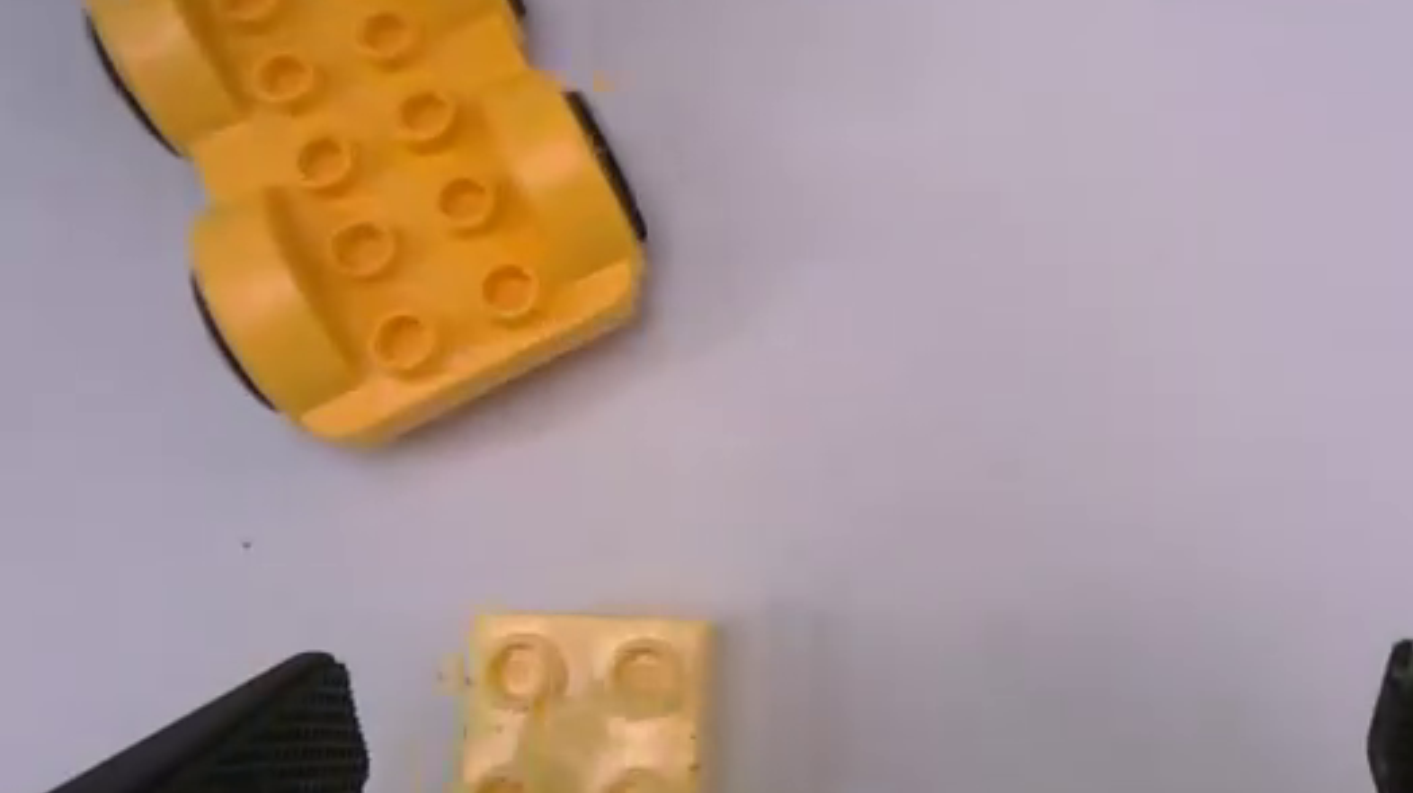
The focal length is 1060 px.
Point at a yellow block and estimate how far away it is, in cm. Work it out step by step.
Pixel: (578, 778)
Endpoints: (457, 779), (704, 792)
Span in the image = √((704 − 457)² + (792 − 779)²) = 247 px
Real span ≈ 3.1 cm
Depth = focal length × real span ÷ span in the image = 1060 × 3.1 ÷ 247 = 13.3 cm
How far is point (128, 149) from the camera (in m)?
0.180
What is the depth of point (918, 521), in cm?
16.8
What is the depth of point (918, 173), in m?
0.187
